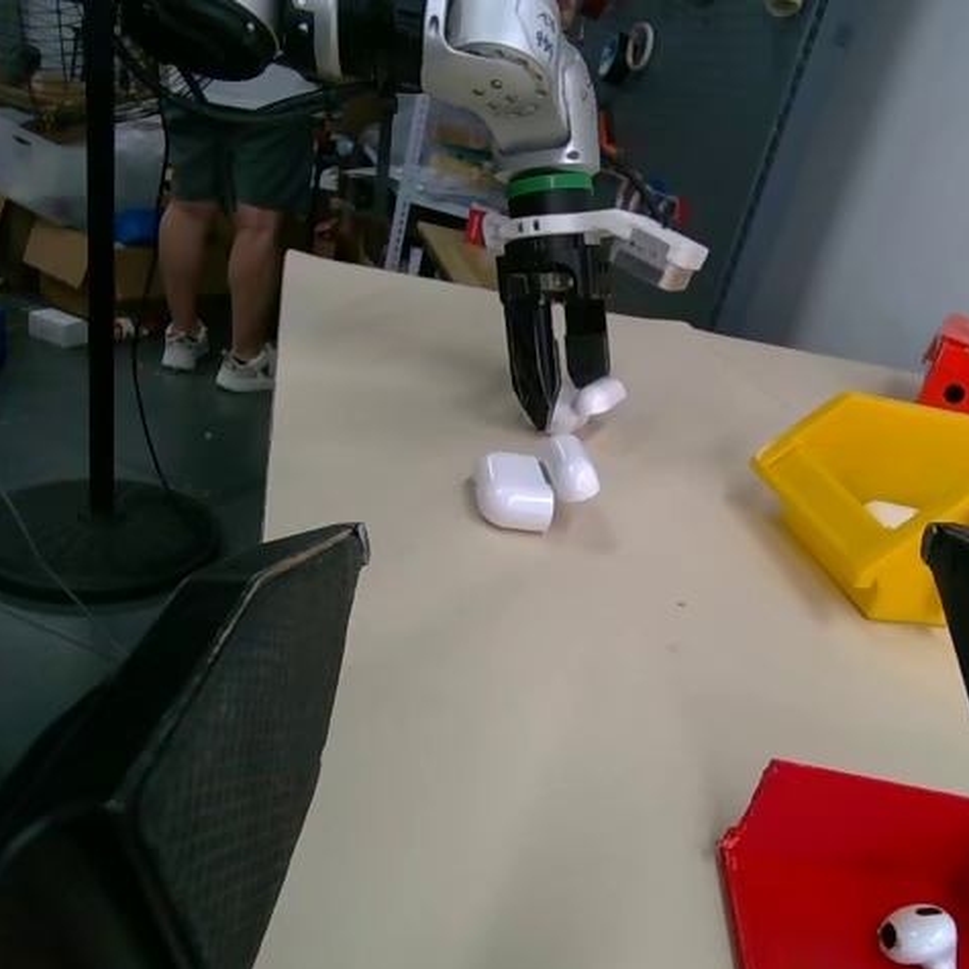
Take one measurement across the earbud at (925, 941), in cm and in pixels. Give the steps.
Physical size: about 2.0 cm
Edges: (880, 941), (957, 941)
Size in pixels = 957 - 880 = 77 px
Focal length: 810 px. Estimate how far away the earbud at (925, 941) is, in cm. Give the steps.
Depth = focal length * physical size / size in pixels = 810 * 2.0 / 77 = 21.0 cm
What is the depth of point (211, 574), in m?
0.07
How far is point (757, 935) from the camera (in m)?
0.21
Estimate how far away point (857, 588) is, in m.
0.37
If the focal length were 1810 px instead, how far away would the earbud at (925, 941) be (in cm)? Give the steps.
Depth = focal length * physical size / size in pixels = 1810 * 2.0 / 77 = 47.0 cm
